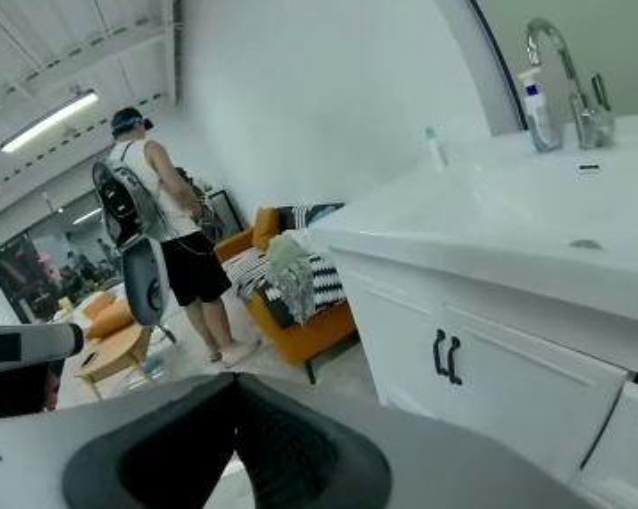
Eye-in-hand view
[request] How far are the spot at pixel (362, 121) and the spot at pixel (314, 159) from each other? I need it in cm. Just the number.
[reply] 48
[request] How far is the spot at pixel (293, 66) to the spot at pixel (8, 141)? I need it in cm. Just the number.
[reply] 288
[request] The spot at pixel (8, 141) — depth? I need it in cm. Just the number.
[reply] 137
[request] the depth at the spot at pixel (255, 32)? I need it in cm. Just the number.
[reply] 120
[request] how far between the spot at pixel (300, 257) and the spot at pixel (188, 45)
I need it in cm. Just the number.
[reply] 257
[request] What's the range from the camera to the spot at pixel (314, 159)? I need it in cm. Just the number.
[reply] 147
[request] How far away from the viewer does the spot at pixel (300, 257) sit? I need it in cm. Just the number.
[reply] 122
